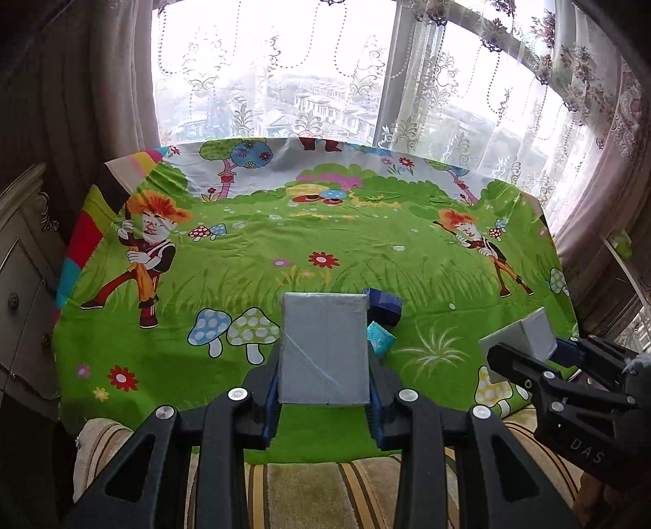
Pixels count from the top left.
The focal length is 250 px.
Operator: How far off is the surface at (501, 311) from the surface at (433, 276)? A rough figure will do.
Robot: About 13 centimeters
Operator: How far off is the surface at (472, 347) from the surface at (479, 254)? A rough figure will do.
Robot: About 22 centimeters
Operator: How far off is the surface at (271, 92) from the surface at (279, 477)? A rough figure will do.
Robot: About 69 centimeters
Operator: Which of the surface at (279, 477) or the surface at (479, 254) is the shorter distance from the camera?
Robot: The surface at (279, 477)
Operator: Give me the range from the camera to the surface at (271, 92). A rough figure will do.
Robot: About 47 centimeters
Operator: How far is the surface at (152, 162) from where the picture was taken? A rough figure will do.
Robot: About 38 centimeters
